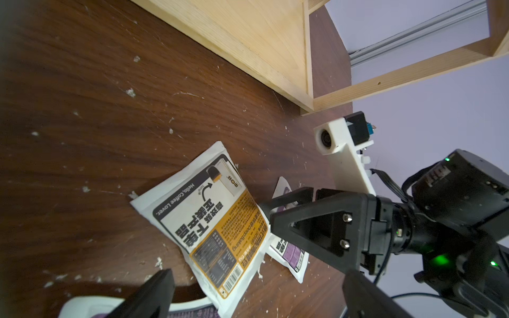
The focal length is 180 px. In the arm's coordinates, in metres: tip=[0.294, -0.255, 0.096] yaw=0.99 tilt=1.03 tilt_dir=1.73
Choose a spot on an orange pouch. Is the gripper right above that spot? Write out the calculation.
Orange pouch: at (212, 220)
Spot straight below the gripper: (185, 249)
Offset right in the image ~ 0.022 m
Offset up in the image ~ 0.019 m
Image right, in the arm's axes = (cos(yaw), sin(yaw)) = (cos(0.99), sin(0.99)) = (0.549, 0.836)
Image up, in the arm's axes = (-sin(yaw), cos(yaw)) = (-0.836, 0.549)
Move = offset right * image right + offset up * image up = 0.022 * (0.549, 0.836) + 0.019 * (-0.836, 0.549) = (-0.004, 0.029) m
Target = tip + move = (0.294, -0.255) + (-0.004, 0.029) = (0.290, -0.226) m
Length of the move = sqrt((-0.004)**2 + 0.029**2) = 0.029 m
Lined up (within 0.02 m)? 0.029 >= 0.02, so no
